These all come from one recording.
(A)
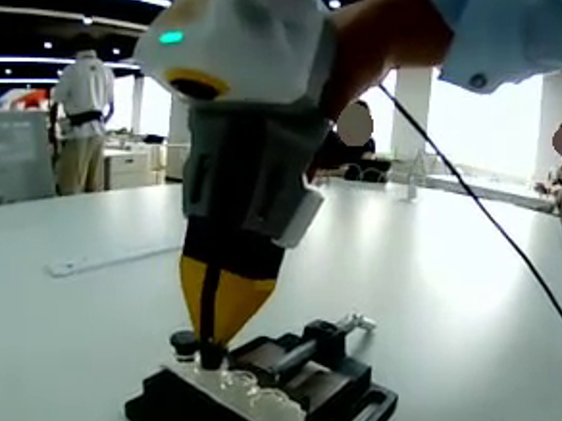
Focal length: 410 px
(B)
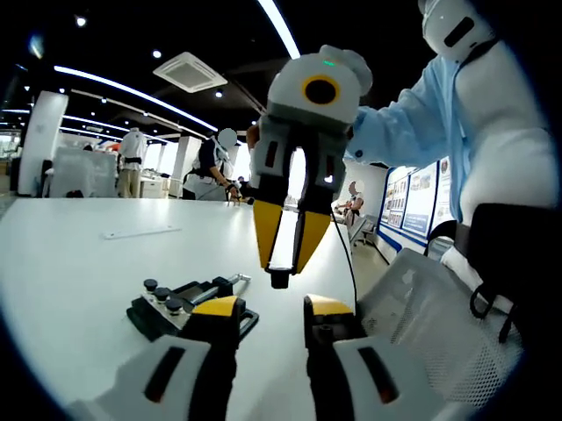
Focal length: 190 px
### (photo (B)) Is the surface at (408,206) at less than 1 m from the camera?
nope

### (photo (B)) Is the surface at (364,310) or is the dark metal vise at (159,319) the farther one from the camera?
the surface at (364,310)

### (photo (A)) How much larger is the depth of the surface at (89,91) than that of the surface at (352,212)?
approximately 1.688 m

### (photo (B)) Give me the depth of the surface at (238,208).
approximately 1.503 m

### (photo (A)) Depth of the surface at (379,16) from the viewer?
approximately 0.197 m

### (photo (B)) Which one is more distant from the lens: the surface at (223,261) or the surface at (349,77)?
the surface at (223,261)

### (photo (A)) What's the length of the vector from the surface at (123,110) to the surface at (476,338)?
approximately 6.583 m

